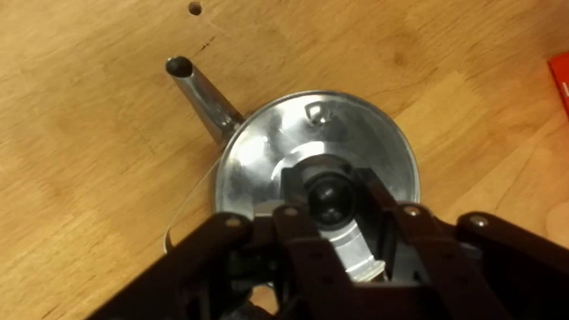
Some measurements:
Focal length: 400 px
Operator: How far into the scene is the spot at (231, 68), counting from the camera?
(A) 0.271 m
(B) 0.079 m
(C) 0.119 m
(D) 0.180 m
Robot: A
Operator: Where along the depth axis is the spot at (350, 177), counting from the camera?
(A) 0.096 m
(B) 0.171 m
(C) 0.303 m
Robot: B
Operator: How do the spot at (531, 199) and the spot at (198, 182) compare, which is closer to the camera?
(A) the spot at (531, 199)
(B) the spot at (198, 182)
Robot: B
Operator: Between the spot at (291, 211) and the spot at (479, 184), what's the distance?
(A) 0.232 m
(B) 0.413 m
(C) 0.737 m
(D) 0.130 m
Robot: A
